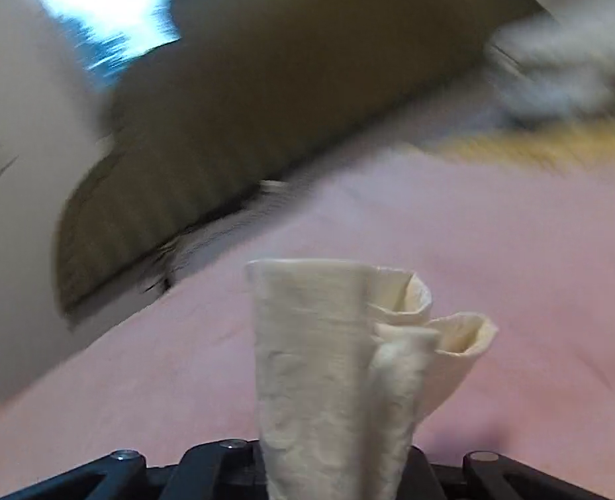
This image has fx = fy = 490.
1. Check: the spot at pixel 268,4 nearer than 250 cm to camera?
Yes
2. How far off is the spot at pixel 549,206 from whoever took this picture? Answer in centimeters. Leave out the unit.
39.4
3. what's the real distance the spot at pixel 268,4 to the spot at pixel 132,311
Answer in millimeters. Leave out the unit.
1046
